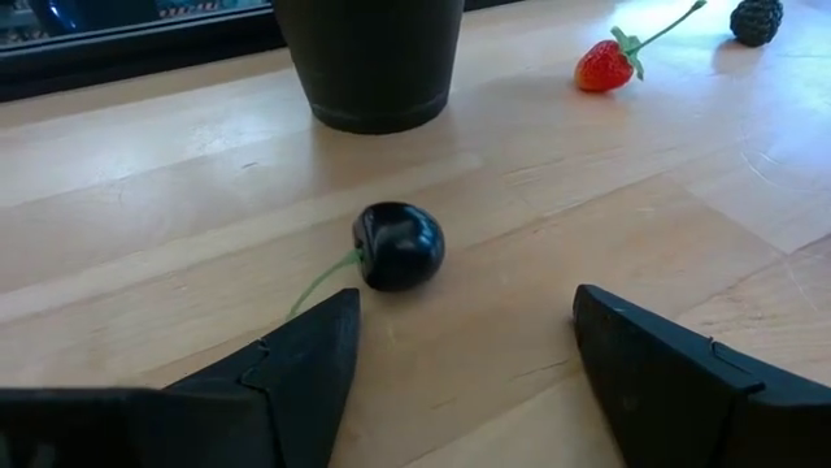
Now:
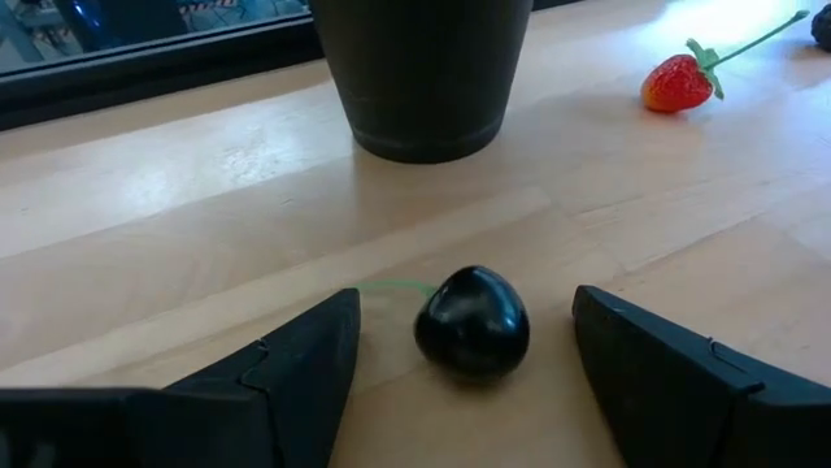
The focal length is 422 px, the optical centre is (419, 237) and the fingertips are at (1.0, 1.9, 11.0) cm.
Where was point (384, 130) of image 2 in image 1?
[339, 103]
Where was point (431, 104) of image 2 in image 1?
[379, 78]
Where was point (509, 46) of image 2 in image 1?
[449, 25]
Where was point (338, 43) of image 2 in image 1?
[295, 23]
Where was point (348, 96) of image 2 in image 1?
[305, 73]
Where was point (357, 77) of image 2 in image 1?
[313, 55]
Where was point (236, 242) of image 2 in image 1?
[199, 200]
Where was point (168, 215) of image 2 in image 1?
[137, 177]
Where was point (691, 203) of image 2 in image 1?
[605, 164]
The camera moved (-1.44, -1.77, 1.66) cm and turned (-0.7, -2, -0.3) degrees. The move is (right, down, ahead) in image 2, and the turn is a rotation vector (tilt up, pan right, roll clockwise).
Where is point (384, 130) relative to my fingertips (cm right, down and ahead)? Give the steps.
Match in image 1: (339, 103)
Lens distortion: small
Corrected for the turn = (339, 103) rotated by (0.7, 2, 0.3) degrees = (355, 98)
Shift in y = 98 − 130 = -32 px
Pixels from centre = 98 − 237 = -139 px
Depth = (focal length × move down − pixels from centre × move ahead) / shift = (422 × (-1.77) − (-139) × 1.66) / (-32) = (-746.94 − (-230.74)) / (-32) = -516.2 / (-32) = 16.1 cm
Right of the camera = (x − centre x) × depth / focal length = (384 − 419) × 16.1 / 422 = -1.3 cm
Down from the camera = (y − centre y) × depth / focal length = (130 − 237) × 16.1 / 422 = -4.1 cm
Offset = (right, down, depth) − fingertips = (-1.3, -4.1, 16.1) − (1.0, 1.9, 11.0) = (-2.3, -6.0, 5.1) cm
Would the fingertips close on that exact spot? no
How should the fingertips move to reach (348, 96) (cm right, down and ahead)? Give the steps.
Match in image 1: (305, 73)
Lens distortion: small
Corrected for the turn = (305, 73) rotated by (0.7, 2, 0.3) degrees = (321, 68)
Shift in y = 68 − 96 = -28 px
Pixels from centre = 68 − 237 = -169 px
Depth = (focal length × move down − pixels from centre × move ahead) / shift = (422 × (-1.77) − (-169) × 1.66) / (-28) = (-746.94 − (-280.54)) / (-28) = -466.4 / (-28) = 16.7 cm
Right of the camera = (x − centre x) × depth / focal length = (348 − 419) × 16.7 / 422 = -2.8 cm
Down from the camera = (y − centre y) × depth / focal length = (96 − 237) × 16.7 / 422 = -5.6 cm
Offset = (right, down, depth) − fingertips = (-2.8, -5.6, 16.7) − (1.0, 1.9, 11.0) = (-3.8, -7.5, 5.7) cm
Would the fingertips close on that exact spot? no
